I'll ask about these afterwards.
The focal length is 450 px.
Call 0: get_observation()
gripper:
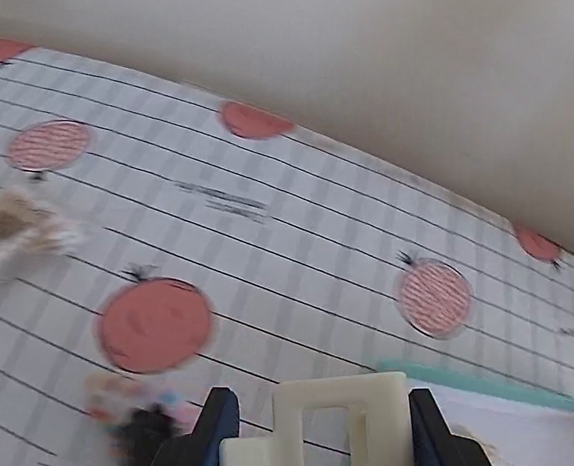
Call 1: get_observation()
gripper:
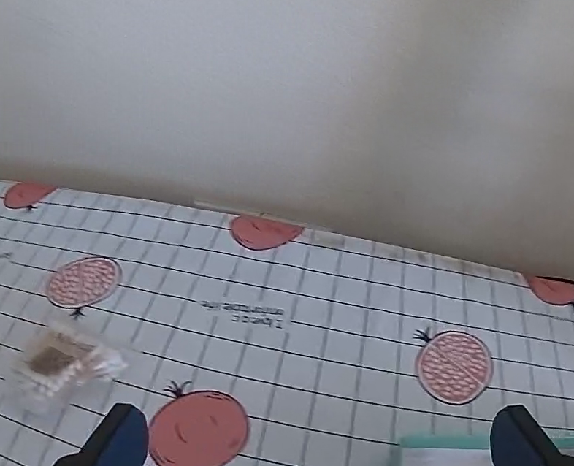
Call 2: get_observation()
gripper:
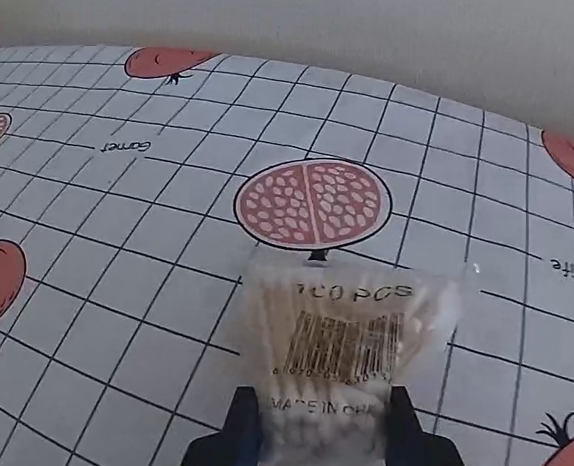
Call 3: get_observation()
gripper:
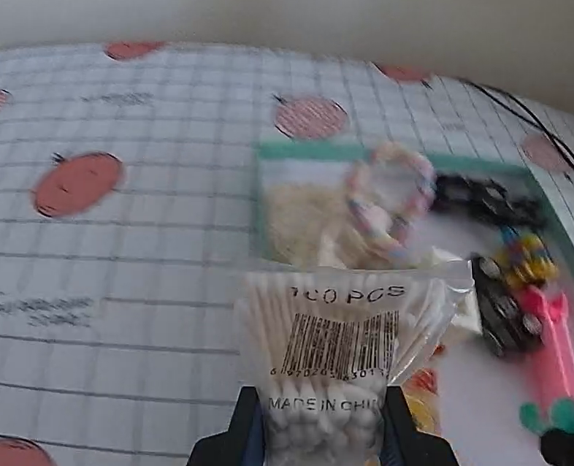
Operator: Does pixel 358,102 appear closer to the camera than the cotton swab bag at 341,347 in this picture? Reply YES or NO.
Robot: NO
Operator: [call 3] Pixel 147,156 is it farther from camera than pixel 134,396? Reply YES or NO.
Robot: YES
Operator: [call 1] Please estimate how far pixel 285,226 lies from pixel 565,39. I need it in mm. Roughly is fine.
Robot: approx. 313 millimeters
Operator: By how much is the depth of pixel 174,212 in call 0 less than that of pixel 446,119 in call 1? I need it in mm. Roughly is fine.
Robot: 84 millimeters
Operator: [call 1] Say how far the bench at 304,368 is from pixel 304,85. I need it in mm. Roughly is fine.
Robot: approx. 253 millimeters
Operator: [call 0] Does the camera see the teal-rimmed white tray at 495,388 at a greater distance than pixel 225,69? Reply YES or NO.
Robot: NO
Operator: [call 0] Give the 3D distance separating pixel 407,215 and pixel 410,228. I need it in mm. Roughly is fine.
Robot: approx. 14 millimeters
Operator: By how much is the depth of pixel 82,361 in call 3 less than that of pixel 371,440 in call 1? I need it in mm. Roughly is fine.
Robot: 55 millimeters
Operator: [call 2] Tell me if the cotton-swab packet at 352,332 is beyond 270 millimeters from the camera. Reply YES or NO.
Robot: NO
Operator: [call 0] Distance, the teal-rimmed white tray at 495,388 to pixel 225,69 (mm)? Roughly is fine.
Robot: approx. 377 millimeters
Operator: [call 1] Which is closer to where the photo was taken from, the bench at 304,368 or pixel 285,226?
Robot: the bench at 304,368
